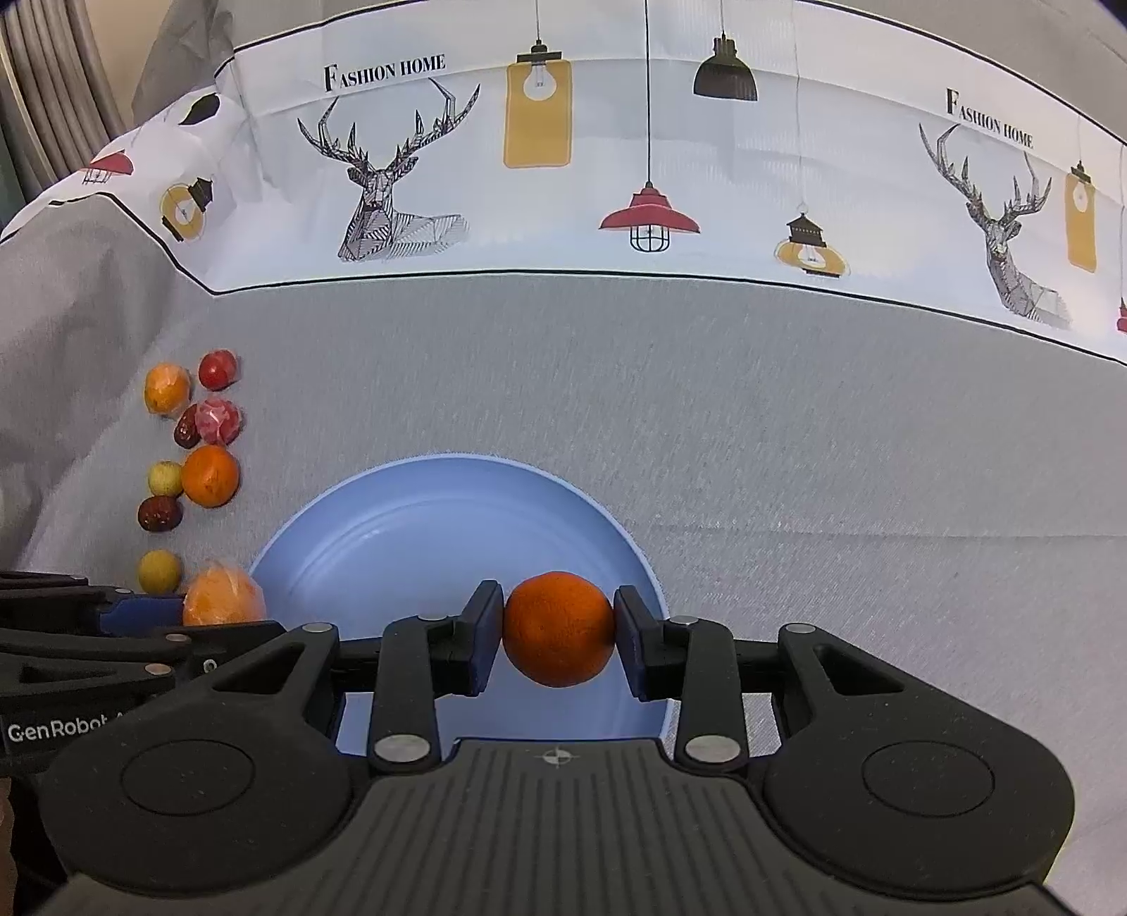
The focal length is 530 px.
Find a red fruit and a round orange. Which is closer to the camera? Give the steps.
Red fruit: pixel (217, 373), depth ≈ 31.7 cm
Round orange: pixel (557, 631), depth ≈ 13.0 cm
Comparison: 13.0 < 31.7
Answer: round orange
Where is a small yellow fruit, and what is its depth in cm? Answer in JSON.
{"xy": [158, 571], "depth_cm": 22.7}
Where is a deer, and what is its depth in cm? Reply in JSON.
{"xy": [385, 233], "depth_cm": 42.0}
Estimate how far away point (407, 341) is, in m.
0.343
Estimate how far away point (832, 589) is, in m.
0.223
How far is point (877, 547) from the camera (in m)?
0.233
